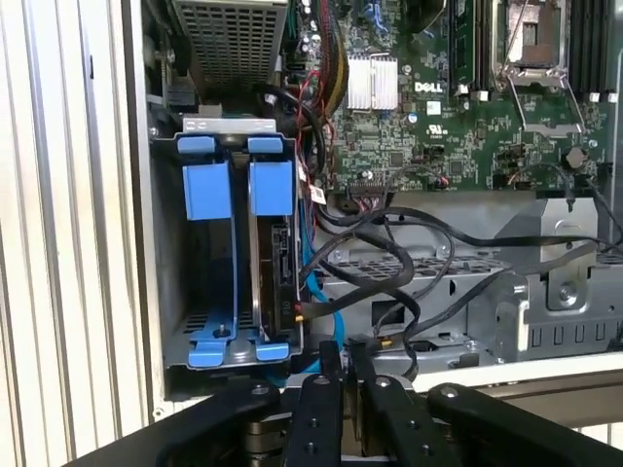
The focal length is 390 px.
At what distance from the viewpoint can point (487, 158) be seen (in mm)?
357

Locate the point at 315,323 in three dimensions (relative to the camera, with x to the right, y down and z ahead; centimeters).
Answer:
(0.3, 5.6, 25.4)

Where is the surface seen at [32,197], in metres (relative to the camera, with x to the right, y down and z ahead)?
(-0.228, -0.033, 0.312)

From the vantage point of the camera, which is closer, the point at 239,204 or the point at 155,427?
the point at 155,427

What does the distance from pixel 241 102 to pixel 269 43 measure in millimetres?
106

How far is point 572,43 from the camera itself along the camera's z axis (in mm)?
357

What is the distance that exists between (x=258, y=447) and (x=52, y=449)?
33.2 centimetres

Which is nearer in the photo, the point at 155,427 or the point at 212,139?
the point at 155,427

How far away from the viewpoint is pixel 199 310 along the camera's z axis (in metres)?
0.271

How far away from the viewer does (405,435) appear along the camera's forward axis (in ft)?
0.268

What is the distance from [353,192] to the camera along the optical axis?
33.1 cm

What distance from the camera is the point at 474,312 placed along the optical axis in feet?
0.870

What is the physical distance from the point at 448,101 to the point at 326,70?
0.459 feet

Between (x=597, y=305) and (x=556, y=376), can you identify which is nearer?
(x=556, y=376)

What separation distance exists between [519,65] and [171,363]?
376 millimetres

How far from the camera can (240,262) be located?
0.232 metres

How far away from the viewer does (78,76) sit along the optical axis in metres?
0.311
